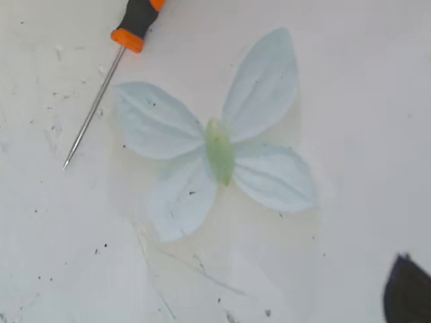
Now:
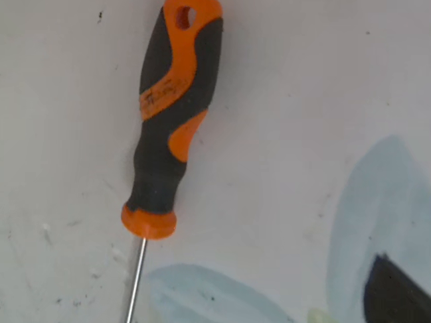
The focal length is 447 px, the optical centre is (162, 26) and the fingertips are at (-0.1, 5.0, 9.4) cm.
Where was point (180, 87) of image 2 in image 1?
out of view
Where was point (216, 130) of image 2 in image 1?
[182, 3]
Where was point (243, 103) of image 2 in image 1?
out of view
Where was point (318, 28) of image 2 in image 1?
out of view
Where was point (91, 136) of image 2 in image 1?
out of view
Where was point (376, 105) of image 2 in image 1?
[278, 8]
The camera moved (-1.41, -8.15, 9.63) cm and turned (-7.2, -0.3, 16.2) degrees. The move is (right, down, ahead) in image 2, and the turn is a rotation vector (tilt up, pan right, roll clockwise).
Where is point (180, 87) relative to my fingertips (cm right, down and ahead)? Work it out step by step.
Same point in image 1: out of view, so can't triangulate
Estimated depth ≈ 14.4 cm
Right of the camera ≈ 0.6 cm
Down from the camera ≈ 1.8 cm
Offset = (right, down, depth) − fingertips = (0.6, 1.8, 14.4) − (-0.1, 5.0, 9.4) = (0.7, -3.2, 5.0) cm
Would closing now pinch that exact spot? no
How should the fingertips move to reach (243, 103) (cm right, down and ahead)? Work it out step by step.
Same point in image 1: out of view, so can't triangulate
Estimated depth ≈ 16.1 cm
Right of the camera ≈ 2.9 cm
Down from the camera ≈ 2.6 cm
Offset = (right, down, depth) − fingertips = (2.9, 2.6, 16.1) − (-0.1, 5.0, 9.4) = (3.0, -2.4, 6.7) cm
Would closing now pinch that exact spot? no
